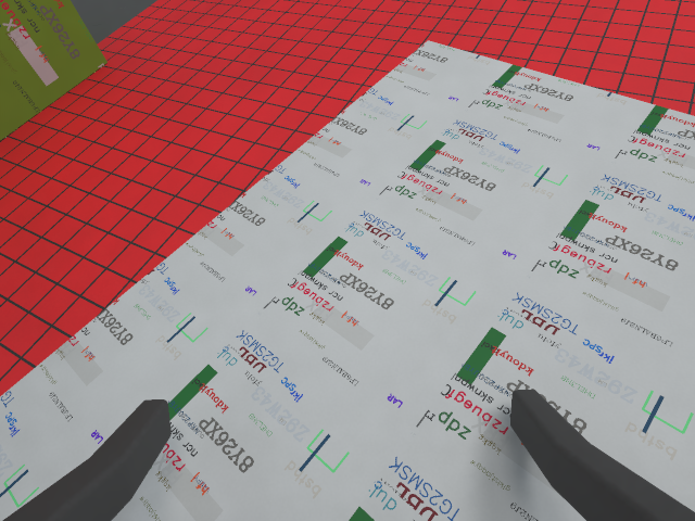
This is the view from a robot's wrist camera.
Operator: Give the depth of the spot at [141, 117] relative to the camera. Tell me briefly.
Robot: Close to 259 millimeters.
Operator: Tell me the distance from the viewpoint to the spot at [53, 460]. Tell me briefly.
Robot: Roughly 148 millimeters from the viewpoint.
Operator: distance from camera to the spot at [0, 148]? Tell me briefly.
Robot: Somewhere near 261 millimeters.
Operator: Tell me if the spot at [502, 142] is beyond 120 millimeters from the camera.
Robot: Yes.
Operator: Distance from camera: which is greater, the spot at [422, 125] or the spot at [411, 268]? Tell me briefly.
Robot: Probably the spot at [422, 125].
